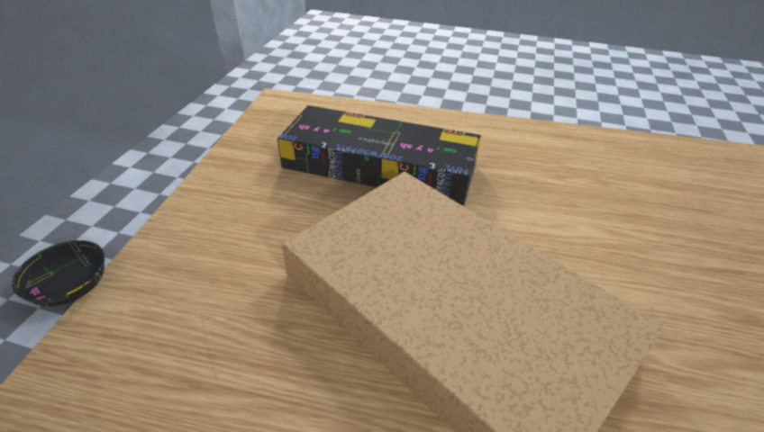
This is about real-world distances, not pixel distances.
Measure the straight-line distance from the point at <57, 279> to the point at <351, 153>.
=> 0.238 m
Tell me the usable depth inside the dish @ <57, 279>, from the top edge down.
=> 0.008 m
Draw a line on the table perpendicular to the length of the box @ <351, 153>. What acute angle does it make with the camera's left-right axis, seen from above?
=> 74 deg
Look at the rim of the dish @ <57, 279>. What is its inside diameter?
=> 0.054 m
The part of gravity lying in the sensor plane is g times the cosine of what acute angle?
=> 42 deg
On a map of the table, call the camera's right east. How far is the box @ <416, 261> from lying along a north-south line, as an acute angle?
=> 46 deg
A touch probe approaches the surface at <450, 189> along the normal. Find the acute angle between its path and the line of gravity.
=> 90 deg
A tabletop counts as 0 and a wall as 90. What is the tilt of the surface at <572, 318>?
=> 0 deg
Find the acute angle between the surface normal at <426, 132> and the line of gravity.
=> 0 deg
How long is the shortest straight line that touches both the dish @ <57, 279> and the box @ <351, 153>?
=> 0.162 m
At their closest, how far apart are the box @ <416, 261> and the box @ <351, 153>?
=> 0.011 m
